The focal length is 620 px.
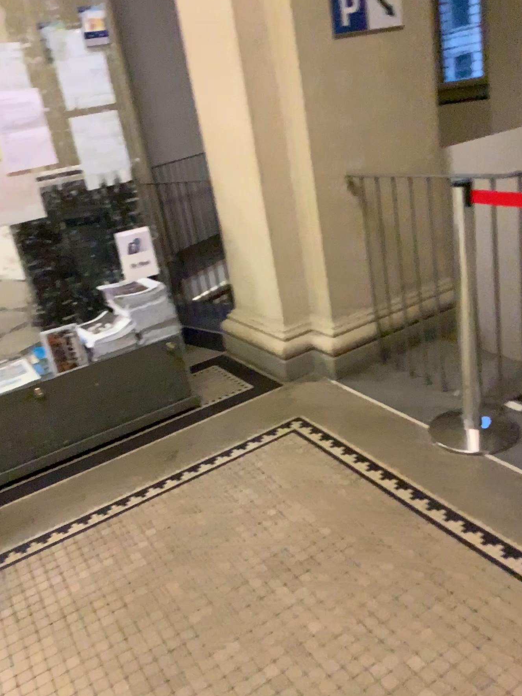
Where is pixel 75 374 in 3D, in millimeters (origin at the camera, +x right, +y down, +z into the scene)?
(-865, 122, 2893)

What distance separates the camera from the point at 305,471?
2504mm

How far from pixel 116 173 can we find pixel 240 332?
1.22 metres

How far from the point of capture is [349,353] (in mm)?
3315

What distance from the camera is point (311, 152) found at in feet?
9.72

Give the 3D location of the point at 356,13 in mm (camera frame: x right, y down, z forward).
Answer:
(443, -1559, 2881)

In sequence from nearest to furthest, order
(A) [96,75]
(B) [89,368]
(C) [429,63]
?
(A) [96,75], (B) [89,368], (C) [429,63]

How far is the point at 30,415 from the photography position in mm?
2828

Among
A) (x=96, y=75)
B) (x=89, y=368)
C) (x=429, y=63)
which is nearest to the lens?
(x=96, y=75)

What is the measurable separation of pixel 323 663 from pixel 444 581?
447mm

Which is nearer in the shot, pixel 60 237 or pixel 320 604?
pixel 320 604

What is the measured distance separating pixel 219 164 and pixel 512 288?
6.65ft

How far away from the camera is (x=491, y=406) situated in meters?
2.67

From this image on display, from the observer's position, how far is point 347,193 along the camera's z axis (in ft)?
10.2

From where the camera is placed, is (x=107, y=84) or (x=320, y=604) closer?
(x=320, y=604)

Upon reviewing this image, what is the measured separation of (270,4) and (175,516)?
7.29 feet

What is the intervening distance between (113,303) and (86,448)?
699 mm

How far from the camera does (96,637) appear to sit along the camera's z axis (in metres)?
1.87

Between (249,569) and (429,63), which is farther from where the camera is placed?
(429,63)

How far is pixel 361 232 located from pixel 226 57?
107 centimetres

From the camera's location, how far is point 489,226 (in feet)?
12.8

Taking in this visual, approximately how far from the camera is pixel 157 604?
6.40 feet

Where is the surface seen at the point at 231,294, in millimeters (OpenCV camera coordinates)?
(-174, -320, 3706)
